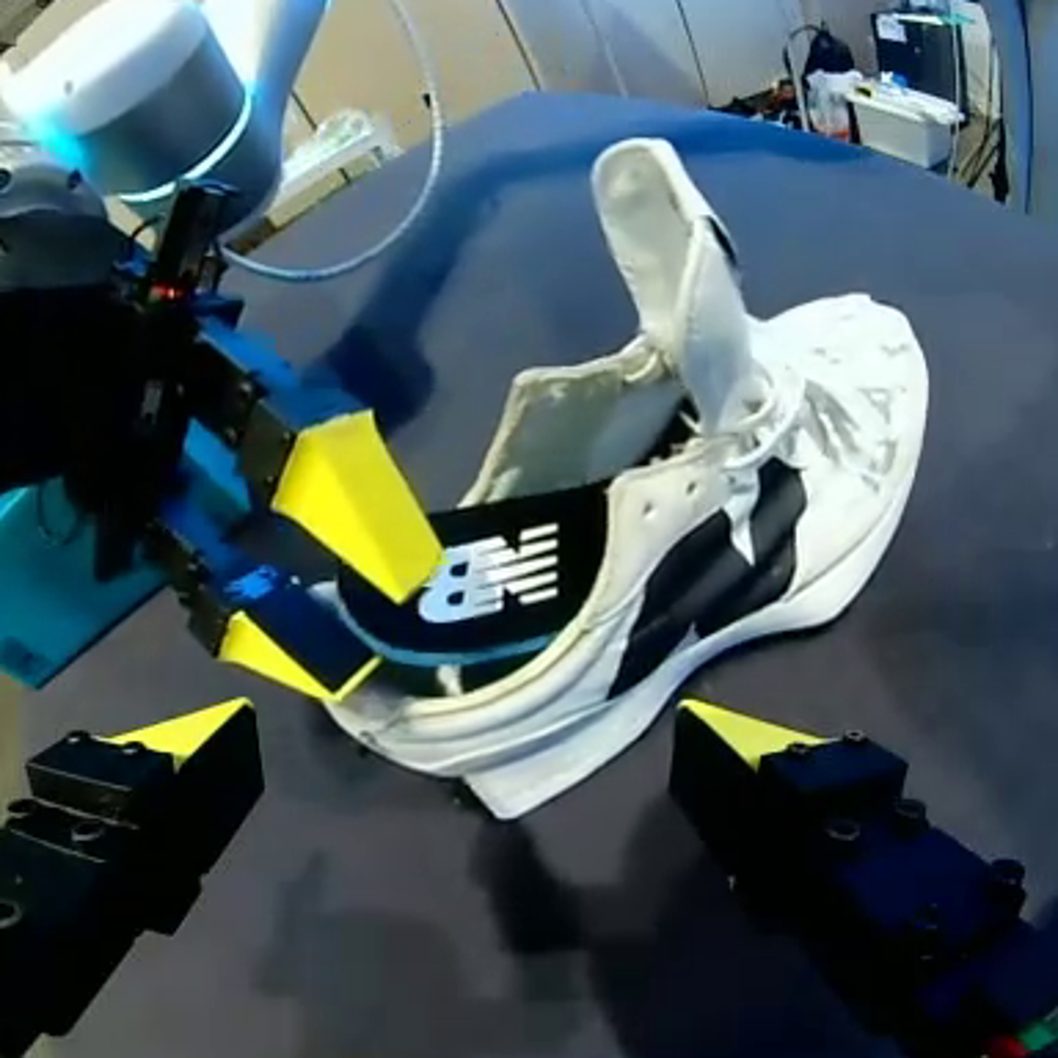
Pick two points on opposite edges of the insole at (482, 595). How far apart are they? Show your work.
Actual size ≈ 4.5 cm
Edges: (467, 509), (493, 658)
Size in the image = √((493 - 467)² + (658 - 509)²) = 151 px
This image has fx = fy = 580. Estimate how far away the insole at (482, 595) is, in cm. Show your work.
Depth = focal length × actual size / size in the image = 580 × 4.5 / 151 = 17.3 cm
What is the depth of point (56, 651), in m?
0.400
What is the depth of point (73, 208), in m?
0.164
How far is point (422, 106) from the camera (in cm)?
181.5
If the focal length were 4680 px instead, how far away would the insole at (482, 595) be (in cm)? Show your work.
Depth = focal length × actual size / size in the image = 4680 × 4.5 / 151 = 139.5 cm
